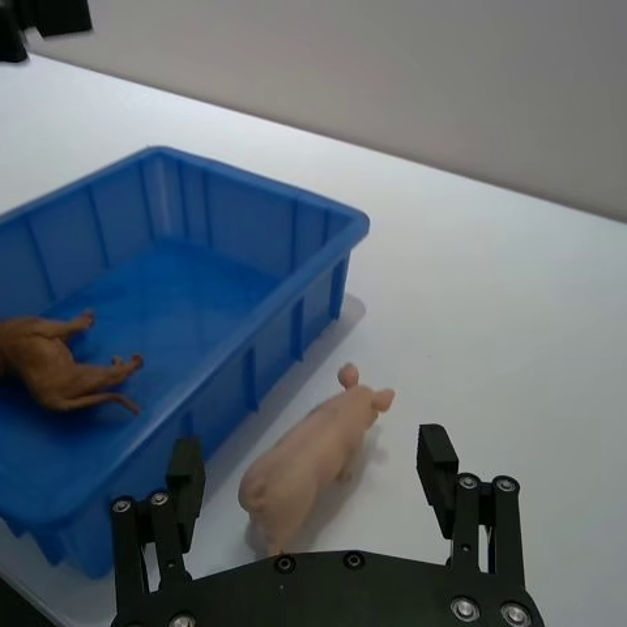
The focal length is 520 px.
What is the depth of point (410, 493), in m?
0.257
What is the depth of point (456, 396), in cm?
30.7
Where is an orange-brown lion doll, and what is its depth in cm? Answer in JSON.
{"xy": [43, 359], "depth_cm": 26.1}
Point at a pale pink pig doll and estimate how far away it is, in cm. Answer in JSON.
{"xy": [305, 457], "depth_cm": 21.3}
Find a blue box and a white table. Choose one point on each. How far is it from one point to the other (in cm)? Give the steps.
Blue box: at (260, 183), depth ~ 34.3 cm
White table: at (559, 340), depth ~ 35.1 cm
Gap in the image plane ~ 23.0 cm
Depth gap = 35.1 - 34.3 = 0.8 cm
Straight-line distance = sqrt(gap in the image plane**2 + depth gap**2) = sqrt(23.0**2 + 0.8**2) = 23.0 cm
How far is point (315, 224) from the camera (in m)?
0.333
